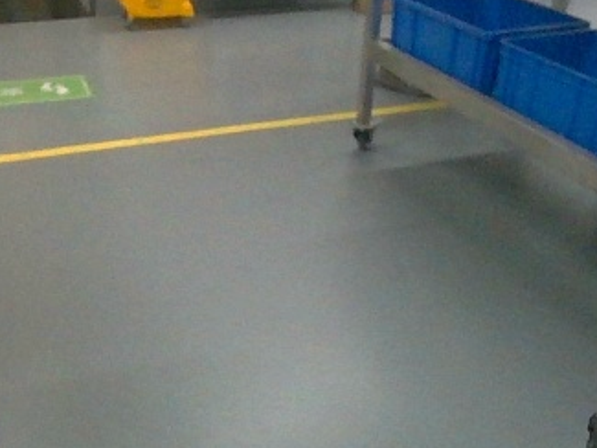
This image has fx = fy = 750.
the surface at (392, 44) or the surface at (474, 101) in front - The surface at (474, 101).
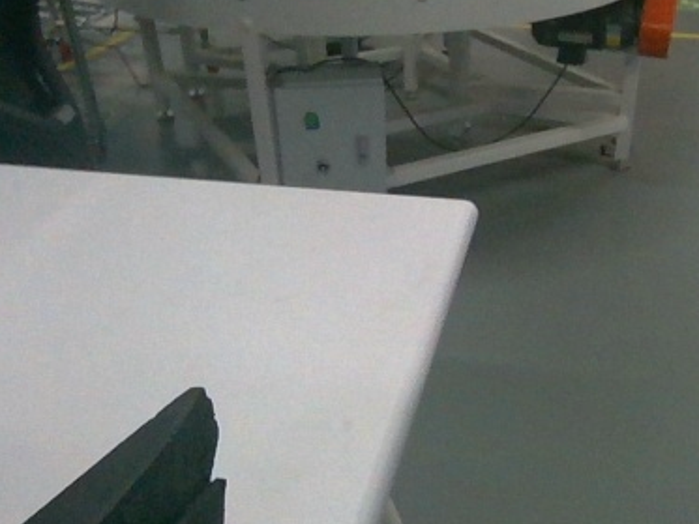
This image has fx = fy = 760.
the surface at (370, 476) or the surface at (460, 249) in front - The surface at (370, 476).
